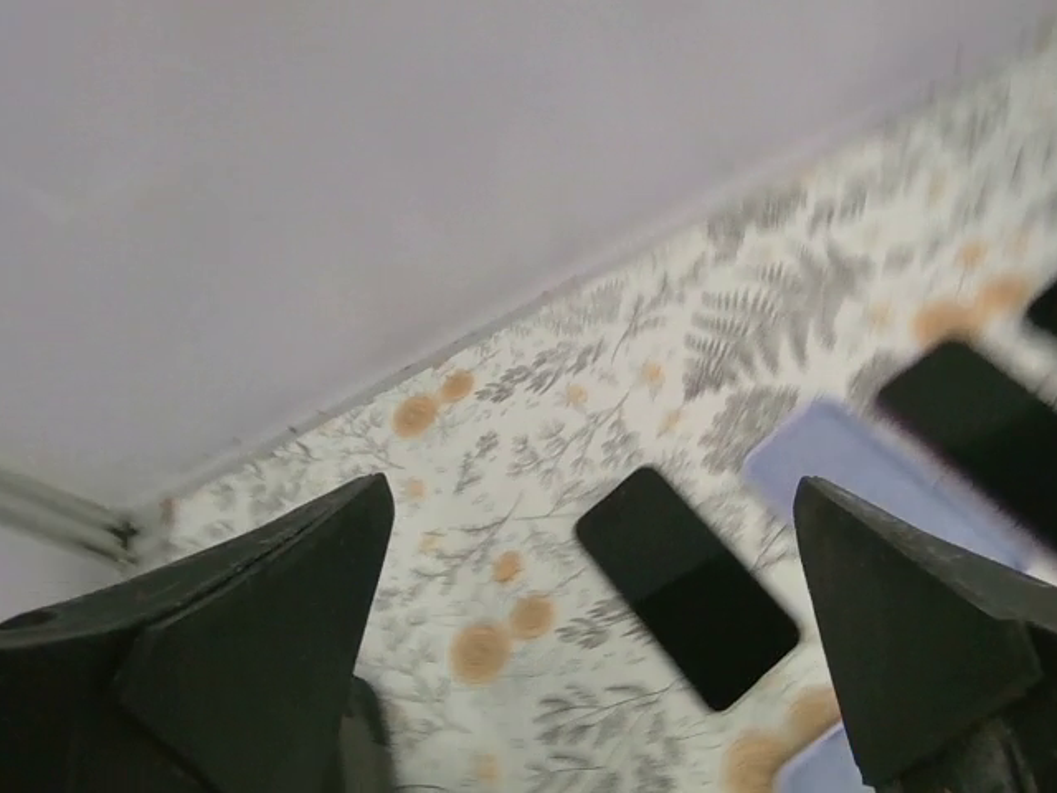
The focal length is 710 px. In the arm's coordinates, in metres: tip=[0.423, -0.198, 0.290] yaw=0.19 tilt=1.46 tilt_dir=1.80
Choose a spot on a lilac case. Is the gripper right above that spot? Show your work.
Lilac case: pixel (824, 446)
Spot straight below the gripper: (780, 716)
Offset right in the image: about 0.049 m
Offset up in the image: about 0.147 m
Image right, in the arm's axes = (cos(yaw), sin(yaw)) = (cos(0.19), sin(0.19)) = (0.982, 0.189)
Image up, in the arm's axes = (-sin(yaw), cos(yaw)) = (-0.189, 0.982)
Move = offset right * image right + offset up * image up = 0.049 * (0.982, 0.189) + 0.147 * (-0.189, 0.982) = (0.020, 0.154) m
New position = tip + move = (0.423, -0.198) + (0.020, 0.154) = (0.443, -0.044) m
Length of the move = sqrt(0.020^2 + 0.154^2) = 0.155 m
Lined up (within 0.02 m)? 0.155 >= 0.02, so no
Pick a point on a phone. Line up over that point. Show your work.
Phone: pixel (722, 628)
Spot straight below the gripper: (780, 716)
Offset right in the image: about -0.024 m
Offset up in the image: about 0.047 m
Image right, in the arm's axes = (cos(yaw), sin(yaw)) = (cos(0.19), sin(0.19)) = (0.982, 0.189)
Image up, in the arm's axes = (-sin(yaw), cos(yaw)) = (-0.189, 0.982)
Move = offset right * image right + offset up * image up = -0.024 * (0.982, 0.189) + 0.047 * (-0.189, 0.982) = (-0.032, 0.042) m
New position = tip + move = (0.423, -0.198) + (-0.032, 0.042) = (0.391, -0.156) m
Length of the move = sqrt((-0.032)^2 + 0.042^2) = 0.053 m
Lined up before the move (within 0.02 m)? 0.053 >= 0.02, so no
